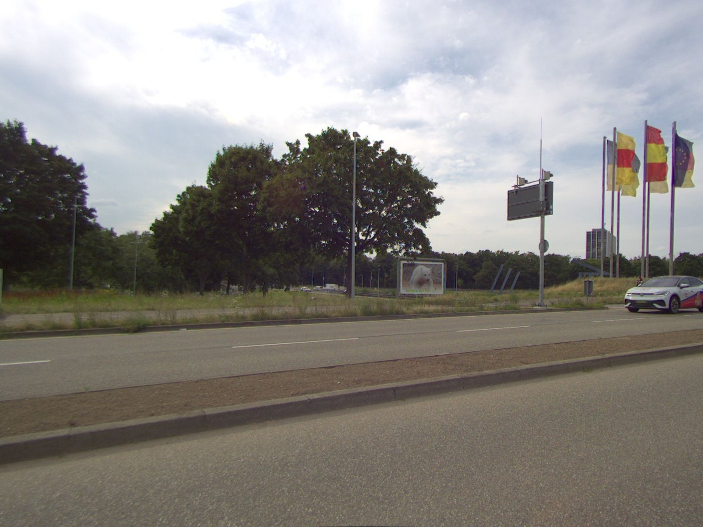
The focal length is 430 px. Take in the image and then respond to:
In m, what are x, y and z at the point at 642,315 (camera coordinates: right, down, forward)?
(9.90, 1.72, 14.34)

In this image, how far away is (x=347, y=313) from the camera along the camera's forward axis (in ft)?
48.6

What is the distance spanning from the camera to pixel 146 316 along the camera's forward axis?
12240 millimetres

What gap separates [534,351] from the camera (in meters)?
6.70

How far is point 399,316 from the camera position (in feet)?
47.7

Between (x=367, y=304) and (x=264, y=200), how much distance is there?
706 inches

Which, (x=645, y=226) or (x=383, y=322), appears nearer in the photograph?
(x=383, y=322)

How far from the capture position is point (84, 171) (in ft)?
140

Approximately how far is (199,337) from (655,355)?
8870 mm

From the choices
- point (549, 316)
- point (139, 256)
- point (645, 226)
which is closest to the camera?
point (549, 316)

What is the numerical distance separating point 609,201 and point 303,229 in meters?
42.7

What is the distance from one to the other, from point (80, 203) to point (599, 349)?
48420 mm

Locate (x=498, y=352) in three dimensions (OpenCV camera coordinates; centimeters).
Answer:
(227, 133, 661)

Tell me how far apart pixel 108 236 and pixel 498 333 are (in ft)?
254

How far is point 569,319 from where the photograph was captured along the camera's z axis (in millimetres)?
13337

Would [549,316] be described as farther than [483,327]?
Yes

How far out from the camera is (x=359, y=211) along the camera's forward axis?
3586cm

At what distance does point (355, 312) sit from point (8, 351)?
9.43 m

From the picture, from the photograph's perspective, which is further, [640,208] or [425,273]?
[425,273]

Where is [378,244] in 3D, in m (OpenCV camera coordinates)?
(2.50, -1.73, 40.48)

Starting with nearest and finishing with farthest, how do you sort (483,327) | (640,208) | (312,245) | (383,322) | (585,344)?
(585,344) < (483,327) < (383,322) < (312,245) < (640,208)

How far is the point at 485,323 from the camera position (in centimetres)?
1252

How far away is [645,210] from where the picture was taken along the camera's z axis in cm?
5815
